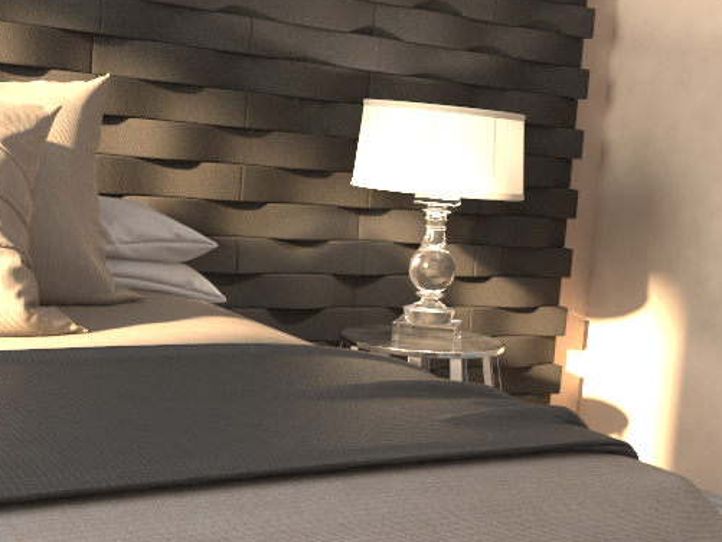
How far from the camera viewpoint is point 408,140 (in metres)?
3.25

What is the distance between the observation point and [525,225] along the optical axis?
161 inches

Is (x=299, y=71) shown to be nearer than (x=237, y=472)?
No

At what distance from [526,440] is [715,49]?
244cm

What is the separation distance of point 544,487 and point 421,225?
7.44ft

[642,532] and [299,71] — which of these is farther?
[299,71]

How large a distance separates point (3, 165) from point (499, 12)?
6.51 feet

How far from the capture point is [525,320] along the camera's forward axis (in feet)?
13.7

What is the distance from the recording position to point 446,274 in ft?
11.3

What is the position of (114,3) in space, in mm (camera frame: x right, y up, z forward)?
(-600, 666, 3359)

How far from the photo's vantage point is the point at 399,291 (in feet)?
12.8

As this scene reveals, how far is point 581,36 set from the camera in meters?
4.12

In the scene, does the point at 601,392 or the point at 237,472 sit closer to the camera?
the point at 237,472

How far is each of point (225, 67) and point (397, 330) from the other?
2.79 ft

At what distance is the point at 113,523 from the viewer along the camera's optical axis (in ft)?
4.57

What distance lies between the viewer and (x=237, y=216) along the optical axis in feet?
11.9

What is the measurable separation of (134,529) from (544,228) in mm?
2913

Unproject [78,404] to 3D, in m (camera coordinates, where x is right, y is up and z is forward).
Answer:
(-0.36, -0.17, 1.73)

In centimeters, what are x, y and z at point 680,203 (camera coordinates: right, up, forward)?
(102, 22, 398)

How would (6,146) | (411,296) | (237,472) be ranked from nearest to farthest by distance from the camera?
(237,472)
(6,146)
(411,296)

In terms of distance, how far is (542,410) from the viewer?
1.95 metres

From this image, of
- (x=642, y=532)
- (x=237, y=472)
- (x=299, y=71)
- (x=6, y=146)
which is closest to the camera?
(x=237, y=472)

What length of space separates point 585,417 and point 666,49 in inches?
51.2
